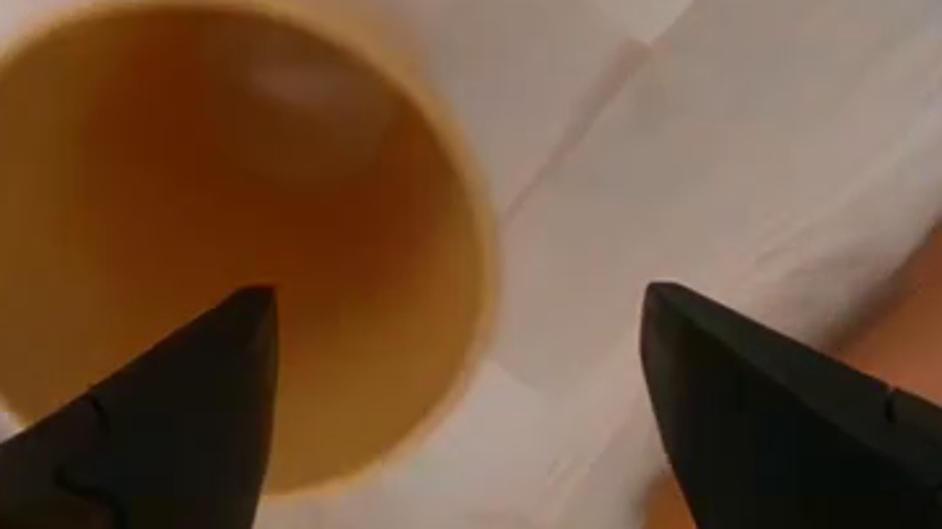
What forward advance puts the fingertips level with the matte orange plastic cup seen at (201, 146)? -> ~0.100 m
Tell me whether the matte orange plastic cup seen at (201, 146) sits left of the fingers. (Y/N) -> Y
